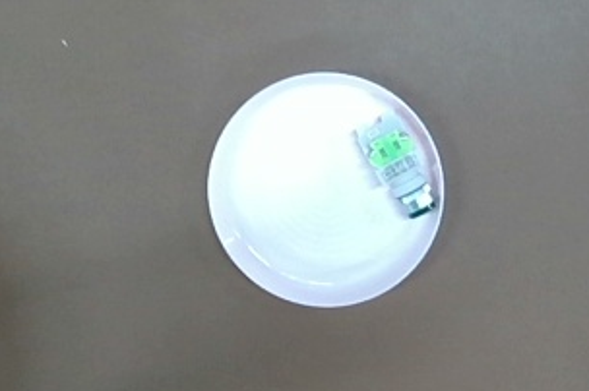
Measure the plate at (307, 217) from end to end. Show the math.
Actual size: about 18.3 cm
Endpoints: (222, 138), (431, 242)
Apparent size = sqrt((431 - 222)^2 + (242 - 138)^2) = 233 px
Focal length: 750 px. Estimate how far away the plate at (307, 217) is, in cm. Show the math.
Depth = focal length * actual size / apparent size = 750 * 18.3 / 233 = 58.9 cm
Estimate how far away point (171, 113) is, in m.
0.591
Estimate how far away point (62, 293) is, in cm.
61.8
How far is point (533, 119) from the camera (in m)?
0.591
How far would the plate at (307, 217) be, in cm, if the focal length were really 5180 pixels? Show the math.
Depth = focal length * actual size / apparent size = 5180 * 18.3 / 233 = 406.8 cm
